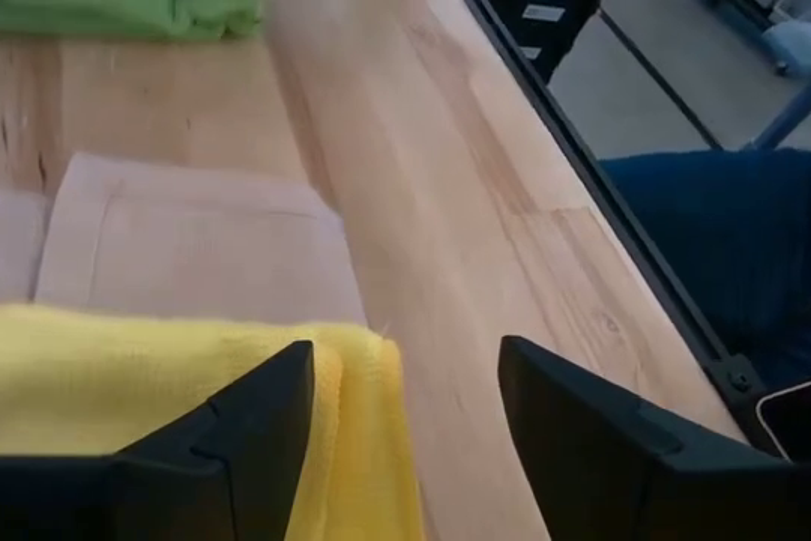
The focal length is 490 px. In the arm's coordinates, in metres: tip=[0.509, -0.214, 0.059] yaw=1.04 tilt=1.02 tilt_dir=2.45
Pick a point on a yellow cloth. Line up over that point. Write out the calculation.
Yellow cloth: pixel (39, 362)
Going straight down, the gripper lands at: (362, 431)
Offset right in the picture: about -0.087 m
Offset up in the picture: about 0.004 m
Picture right, in the arm's axes = (cos(yaw), sin(yaw)) = (cos(1.04), sin(1.04)) = (0.506, 0.862)
Picture up, in the arm's axes = (-sin(yaw), cos(yaw)) = (-0.862, 0.506)
Move = offset right * picture right + offset up * picture up = -0.087 * (0.506, 0.862) + 0.004 * (-0.862, 0.506) = (-0.047, -0.073) m
New position = tip + move = (0.509, -0.214) + (-0.047, -0.073) = (0.462, -0.287) m
Distance to move = sqrt((-0.047)^2 + (-0.073)^2) = 0.087 m
Lined up before moving (within 0.02 m)? 0.087 >= 0.02, so no
